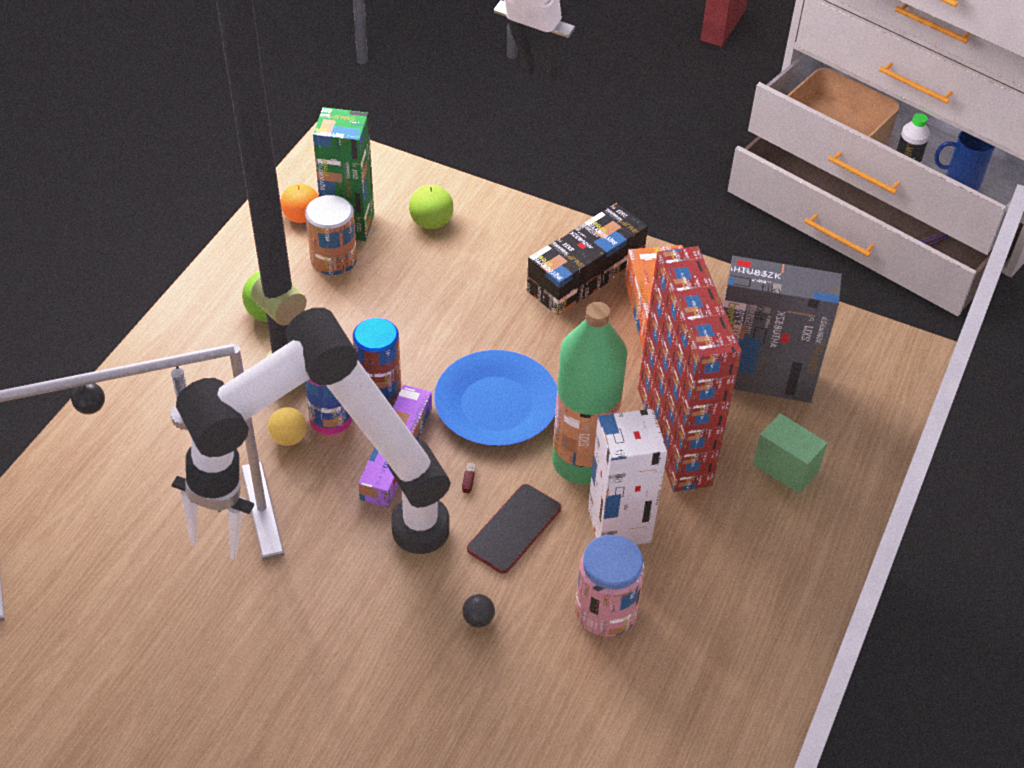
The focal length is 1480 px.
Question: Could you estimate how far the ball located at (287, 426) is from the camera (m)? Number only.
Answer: 2.08

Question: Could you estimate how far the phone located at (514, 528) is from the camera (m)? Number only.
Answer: 2.03

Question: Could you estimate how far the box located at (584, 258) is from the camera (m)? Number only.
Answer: 2.28

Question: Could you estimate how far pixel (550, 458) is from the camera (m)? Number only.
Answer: 2.12

